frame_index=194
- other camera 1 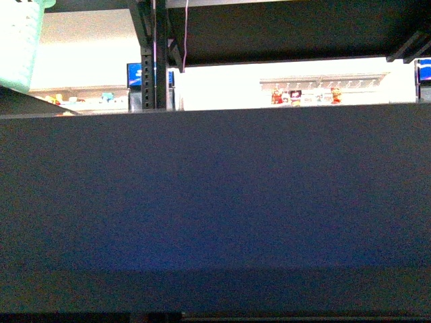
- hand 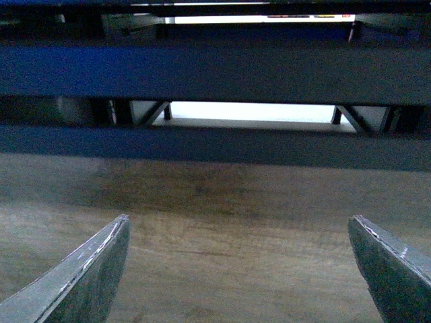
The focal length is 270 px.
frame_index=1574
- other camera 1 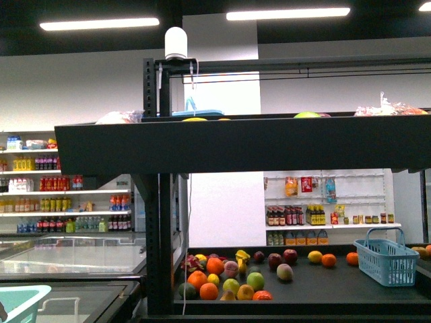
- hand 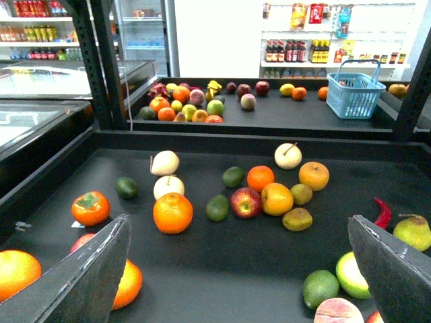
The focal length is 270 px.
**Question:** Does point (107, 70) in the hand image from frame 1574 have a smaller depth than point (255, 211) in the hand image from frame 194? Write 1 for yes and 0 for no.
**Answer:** 0

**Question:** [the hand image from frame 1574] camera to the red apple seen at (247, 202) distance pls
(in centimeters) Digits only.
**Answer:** 70.3

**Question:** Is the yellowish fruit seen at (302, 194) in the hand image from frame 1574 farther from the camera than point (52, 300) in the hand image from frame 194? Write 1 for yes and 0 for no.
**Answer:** 1

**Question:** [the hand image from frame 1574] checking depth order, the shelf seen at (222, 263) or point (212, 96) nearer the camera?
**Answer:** shelf seen at (222, 263)

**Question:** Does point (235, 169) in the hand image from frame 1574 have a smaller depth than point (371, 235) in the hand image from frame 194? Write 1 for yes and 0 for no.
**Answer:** 0

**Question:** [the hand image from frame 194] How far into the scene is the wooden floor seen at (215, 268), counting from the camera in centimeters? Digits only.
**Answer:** 28.5

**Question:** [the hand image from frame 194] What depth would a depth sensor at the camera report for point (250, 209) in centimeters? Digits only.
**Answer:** 24.3

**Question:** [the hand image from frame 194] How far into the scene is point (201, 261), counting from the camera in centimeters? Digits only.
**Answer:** 28.2

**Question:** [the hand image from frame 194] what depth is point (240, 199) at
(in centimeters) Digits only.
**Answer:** 23.9

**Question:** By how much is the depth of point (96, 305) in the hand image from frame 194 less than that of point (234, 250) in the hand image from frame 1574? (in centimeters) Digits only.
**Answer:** 55.3

